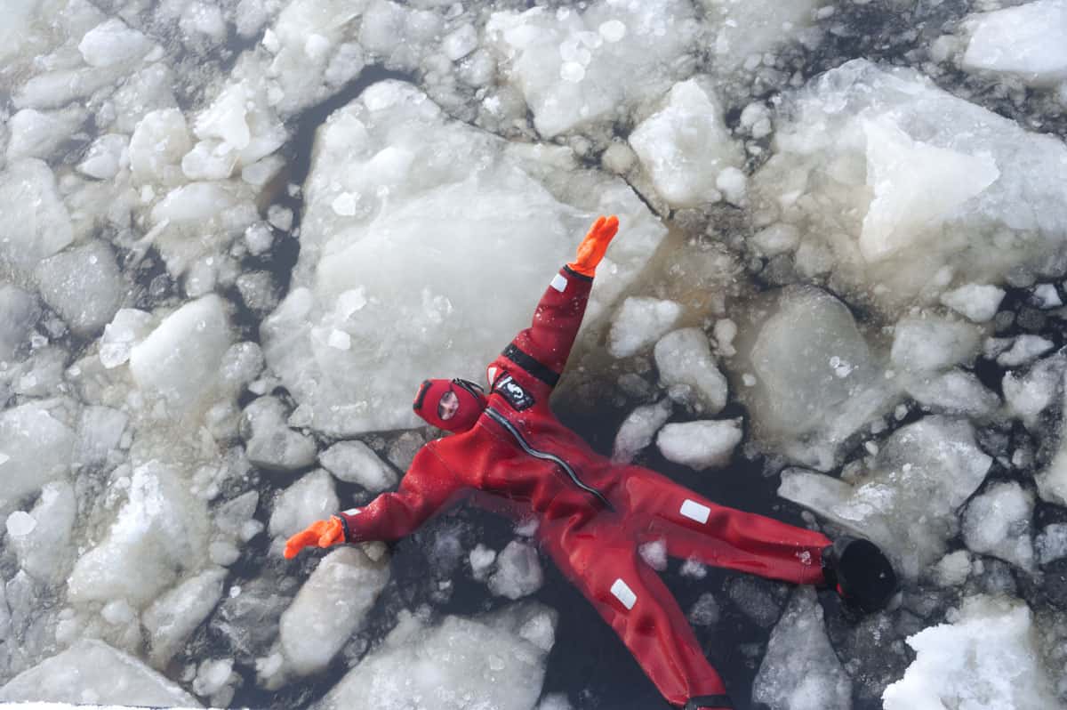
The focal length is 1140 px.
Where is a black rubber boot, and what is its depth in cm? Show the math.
Position in the image: (859, 573)
Endpoints: (831, 544), (887, 602)
Span in the image = √((887 − 831)² + (602 − 544)²) = 81 px
True span ≈ 29.2 cm
Depth = focal length × true span / span in the image = 1140 × 29.2 / 81 = 411.0 cm
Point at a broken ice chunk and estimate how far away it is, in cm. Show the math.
Position in the image: (902, 491)
Endpoints: (782, 496), (991, 461)
Span in the image = √((991 − 782)² + (496 − 461)²) = 212 px
True span ≈ 80.5 cm
Depth = focal length × true span / span in the image = 1140 × 80.5 / 212 = 432.9 cm
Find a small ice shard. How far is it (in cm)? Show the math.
Position in the image: (913, 187)
Endpoints: (860, 234), (987, 155)
Span in the image = √((987 − 860)² + (234 − 155)²) = 150 px
True span ≈ 61.0 cm
Depth = focal length × true span / span in the image = 1140 × 61.0 / 150 = 463.6 cm
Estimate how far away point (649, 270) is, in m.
4.897
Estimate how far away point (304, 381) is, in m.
5.029
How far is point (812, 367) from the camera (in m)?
4.573
